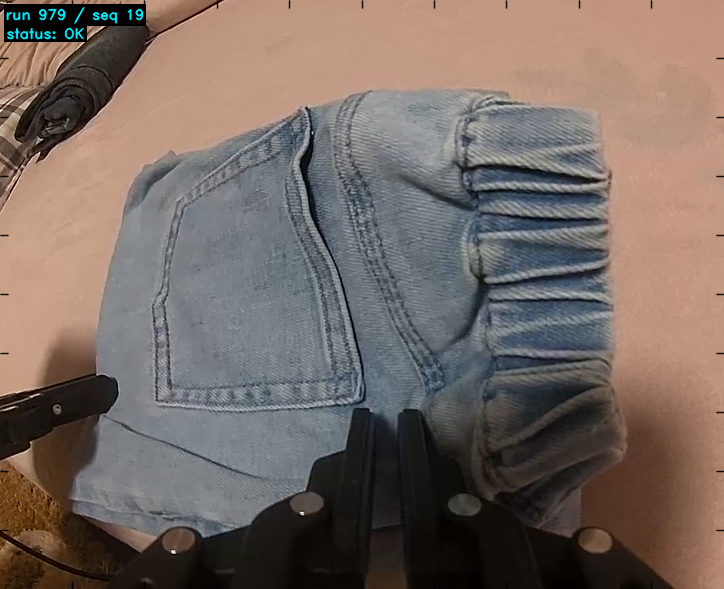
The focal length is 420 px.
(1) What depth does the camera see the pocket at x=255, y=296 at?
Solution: Roughly 5.5 in.
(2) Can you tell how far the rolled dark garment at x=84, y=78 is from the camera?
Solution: About 16.8 in.
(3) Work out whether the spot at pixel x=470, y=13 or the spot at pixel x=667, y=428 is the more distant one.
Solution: That would be the spot at pixel x=470, y=13.
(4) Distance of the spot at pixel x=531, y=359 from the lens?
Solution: The spot at pixel x=531, y=359 sits about 3.5 in away.
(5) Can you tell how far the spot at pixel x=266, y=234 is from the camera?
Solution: 5.5 in, roughly.
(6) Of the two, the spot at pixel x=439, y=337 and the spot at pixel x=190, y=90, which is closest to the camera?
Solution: It looks like the spot at pixel x=439, y=337 is nearer.
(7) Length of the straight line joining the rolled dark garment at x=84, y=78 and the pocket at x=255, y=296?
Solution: ~21.6 in
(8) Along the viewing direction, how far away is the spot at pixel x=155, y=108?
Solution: Close to 13.4 in.
